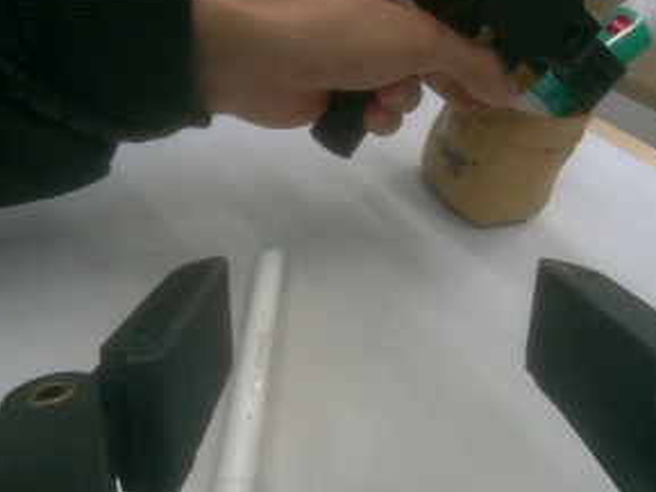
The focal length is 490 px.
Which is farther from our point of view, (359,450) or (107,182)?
(107,182)

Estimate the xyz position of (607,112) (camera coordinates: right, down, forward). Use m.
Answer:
(1.259, -0.603, 2.203)

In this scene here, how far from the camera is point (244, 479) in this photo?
0.158 m

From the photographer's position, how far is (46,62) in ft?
0.564

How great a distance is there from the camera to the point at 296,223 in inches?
10.80

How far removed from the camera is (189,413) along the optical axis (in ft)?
0.249

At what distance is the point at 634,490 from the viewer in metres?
0.072

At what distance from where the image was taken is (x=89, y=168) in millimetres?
208

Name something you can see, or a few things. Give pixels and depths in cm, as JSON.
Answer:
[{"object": "white pen", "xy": [253, 382], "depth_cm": 18.4}]

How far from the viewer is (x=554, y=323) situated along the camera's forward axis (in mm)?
91

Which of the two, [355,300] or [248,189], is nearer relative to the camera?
[355,300]

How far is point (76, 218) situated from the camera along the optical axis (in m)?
0.247

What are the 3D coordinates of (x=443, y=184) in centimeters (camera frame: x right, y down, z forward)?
(7.1, -3.8, 30.3)

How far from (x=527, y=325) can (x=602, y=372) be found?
17.8cm

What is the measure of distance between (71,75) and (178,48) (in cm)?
3.9

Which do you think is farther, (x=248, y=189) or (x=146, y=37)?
(x=248, y=189)

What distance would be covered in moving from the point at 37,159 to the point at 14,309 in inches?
2.49

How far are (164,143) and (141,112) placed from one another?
0.399 feet
